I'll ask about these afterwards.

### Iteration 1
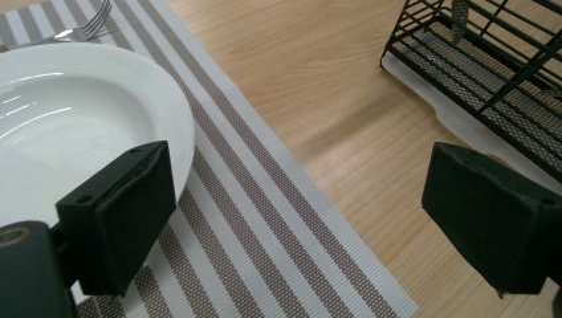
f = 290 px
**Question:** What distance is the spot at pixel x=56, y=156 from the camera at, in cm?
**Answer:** 21.6

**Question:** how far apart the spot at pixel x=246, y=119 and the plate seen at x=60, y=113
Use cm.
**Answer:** 15.1

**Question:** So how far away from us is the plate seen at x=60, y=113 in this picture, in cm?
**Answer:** 23.2


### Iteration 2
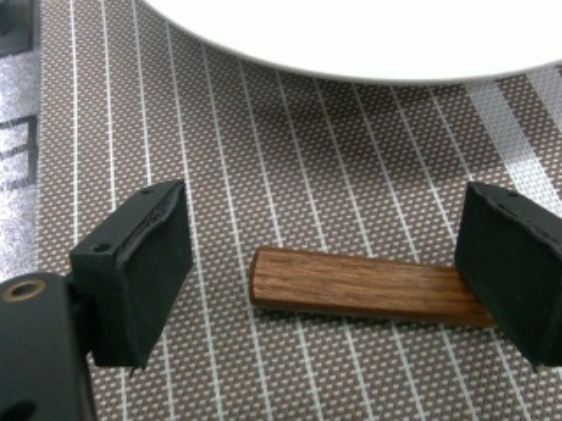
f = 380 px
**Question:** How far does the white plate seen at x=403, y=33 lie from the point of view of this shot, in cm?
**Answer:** 10.8

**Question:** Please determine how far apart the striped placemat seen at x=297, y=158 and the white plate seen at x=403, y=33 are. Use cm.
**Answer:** 4.9

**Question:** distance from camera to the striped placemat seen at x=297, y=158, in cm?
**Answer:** 12.7

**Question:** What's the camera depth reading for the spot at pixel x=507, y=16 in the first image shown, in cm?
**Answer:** 35.4

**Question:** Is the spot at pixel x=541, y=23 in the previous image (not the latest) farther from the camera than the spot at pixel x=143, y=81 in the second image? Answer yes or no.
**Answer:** Yes

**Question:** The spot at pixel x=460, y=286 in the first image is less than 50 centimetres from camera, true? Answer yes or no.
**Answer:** Yes

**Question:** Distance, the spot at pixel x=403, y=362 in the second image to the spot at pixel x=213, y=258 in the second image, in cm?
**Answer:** 6.2

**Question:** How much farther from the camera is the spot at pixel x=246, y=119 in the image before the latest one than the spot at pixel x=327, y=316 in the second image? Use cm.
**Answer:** 14.2

